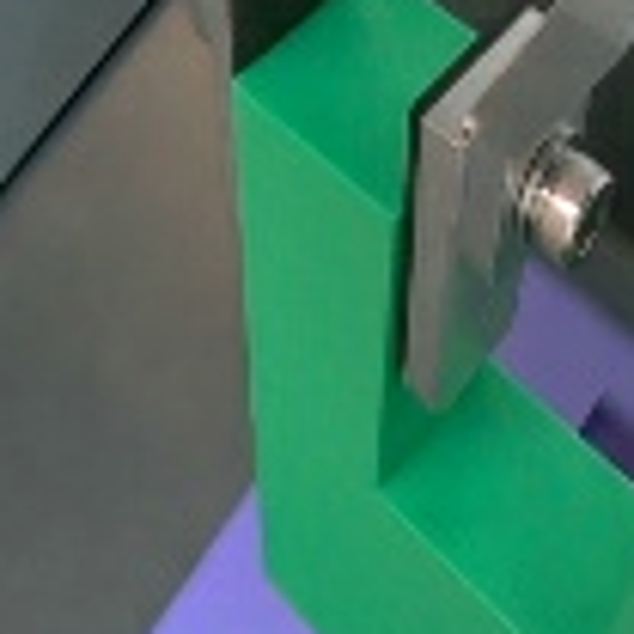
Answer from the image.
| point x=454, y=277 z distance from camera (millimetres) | 122 |
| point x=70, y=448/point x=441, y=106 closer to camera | point x=441, y=106 |
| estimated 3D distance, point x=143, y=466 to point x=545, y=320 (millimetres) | 206 |
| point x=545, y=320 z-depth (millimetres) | 424 |
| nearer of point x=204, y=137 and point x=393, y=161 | point x=393, y=161 |
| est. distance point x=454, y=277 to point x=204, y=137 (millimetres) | 445 |
